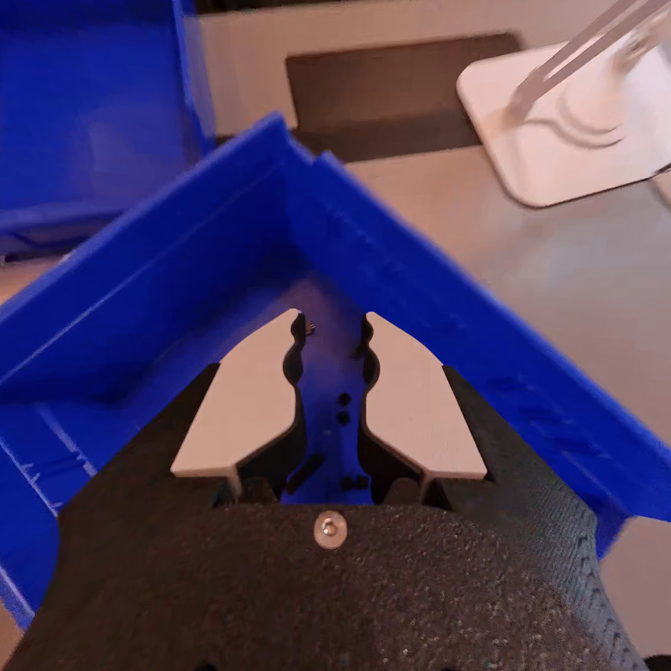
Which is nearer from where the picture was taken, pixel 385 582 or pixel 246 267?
pixel 385 582

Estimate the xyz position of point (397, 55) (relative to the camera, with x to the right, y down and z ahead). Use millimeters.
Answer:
(64, -288, 289)

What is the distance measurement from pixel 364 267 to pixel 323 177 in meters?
0.058

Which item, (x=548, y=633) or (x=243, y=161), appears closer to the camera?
(x=548, y=633)

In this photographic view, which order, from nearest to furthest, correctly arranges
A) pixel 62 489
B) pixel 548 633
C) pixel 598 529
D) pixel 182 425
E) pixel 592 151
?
pixel 548 633
pixel 182 425
pixel 62 489
pixel 598 529
pixel 592 151

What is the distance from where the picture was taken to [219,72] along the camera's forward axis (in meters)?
0.275

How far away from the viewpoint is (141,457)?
6.4cm

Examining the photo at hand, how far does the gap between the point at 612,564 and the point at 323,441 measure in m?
0.221

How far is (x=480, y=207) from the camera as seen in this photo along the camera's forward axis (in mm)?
256

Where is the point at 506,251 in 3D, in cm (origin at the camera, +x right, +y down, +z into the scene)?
(15.0, -7.4, 24.8)

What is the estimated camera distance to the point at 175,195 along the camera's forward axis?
13.7cm

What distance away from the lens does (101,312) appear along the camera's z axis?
151 mm

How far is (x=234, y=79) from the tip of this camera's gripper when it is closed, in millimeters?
290

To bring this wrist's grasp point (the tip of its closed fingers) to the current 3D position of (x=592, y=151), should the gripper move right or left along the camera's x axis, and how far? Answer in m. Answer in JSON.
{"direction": "right", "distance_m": 0.246}

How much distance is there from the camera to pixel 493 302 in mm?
128

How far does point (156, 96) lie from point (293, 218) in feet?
0.658

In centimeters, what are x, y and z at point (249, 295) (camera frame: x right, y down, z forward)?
(-7.1, -3.3, 22.9)

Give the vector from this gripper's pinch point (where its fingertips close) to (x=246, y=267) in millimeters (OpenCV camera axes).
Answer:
(-68, -43, 75)

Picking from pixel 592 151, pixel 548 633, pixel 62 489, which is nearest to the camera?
pixel 548 633

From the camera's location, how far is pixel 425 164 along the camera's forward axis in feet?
0.865

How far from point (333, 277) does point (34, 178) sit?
0.887ft

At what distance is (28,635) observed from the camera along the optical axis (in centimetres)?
4.1

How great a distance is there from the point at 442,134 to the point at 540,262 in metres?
0.153

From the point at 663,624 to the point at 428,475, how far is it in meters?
0.294

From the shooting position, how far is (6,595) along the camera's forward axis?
0.321ft

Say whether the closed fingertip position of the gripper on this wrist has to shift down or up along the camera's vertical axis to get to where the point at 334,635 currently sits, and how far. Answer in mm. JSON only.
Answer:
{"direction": "down", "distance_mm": 51}
